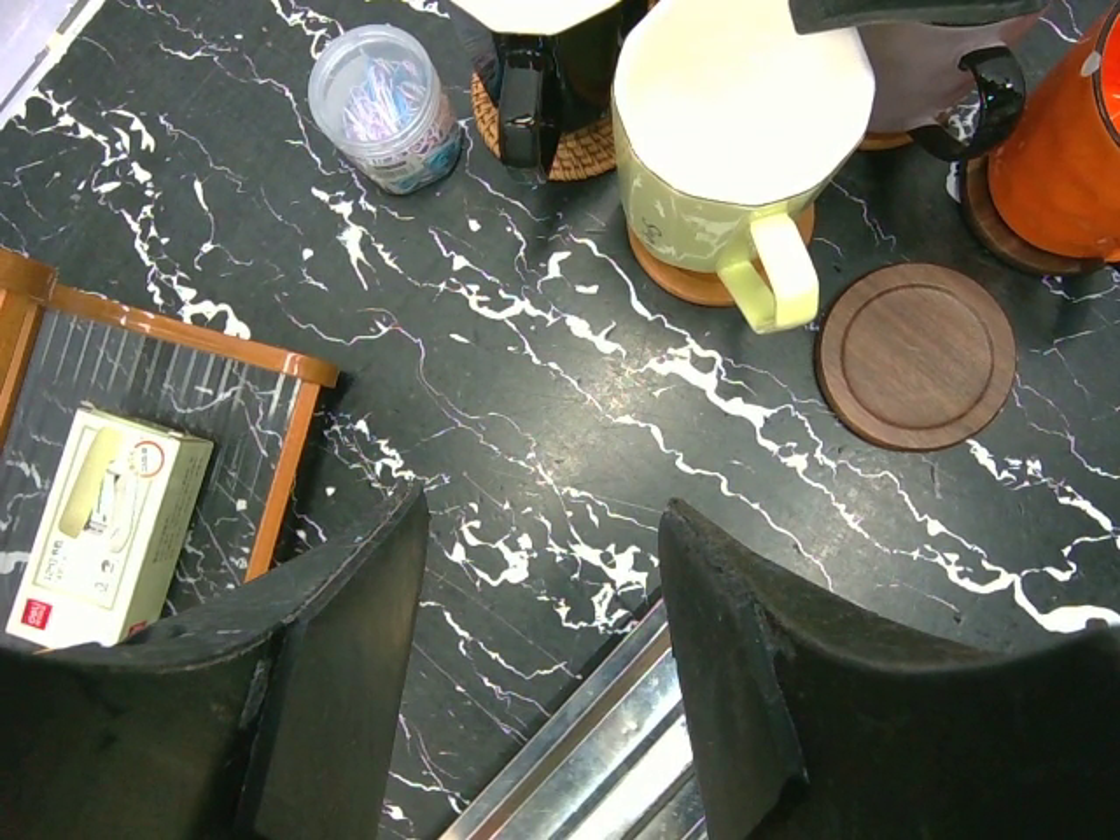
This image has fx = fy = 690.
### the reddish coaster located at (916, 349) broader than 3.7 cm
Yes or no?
Yes.

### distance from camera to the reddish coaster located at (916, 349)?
The camera is separated from the reddish coaster located at (916, 349) by 32.0 cm.

